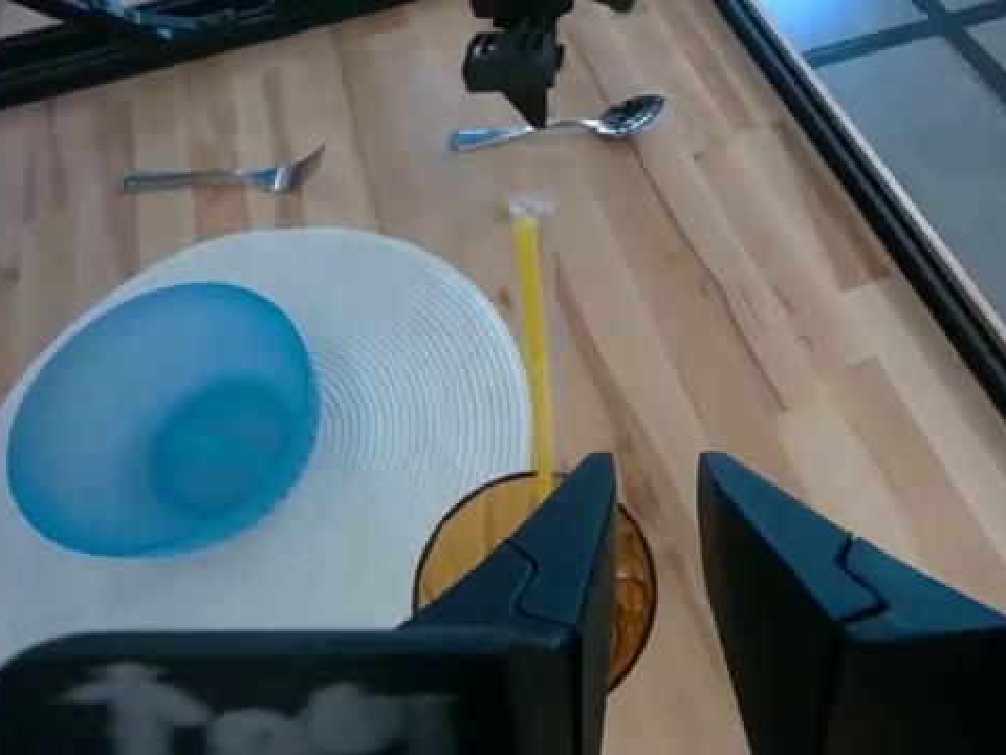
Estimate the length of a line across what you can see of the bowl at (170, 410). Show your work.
Real size ≈ 16.9 cm
Edges: (13, 419), (317, 419)
Apparent size = 317 − 13 = 304 px
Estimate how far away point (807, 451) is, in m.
0.431
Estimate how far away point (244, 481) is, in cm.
43.0
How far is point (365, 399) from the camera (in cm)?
45.8
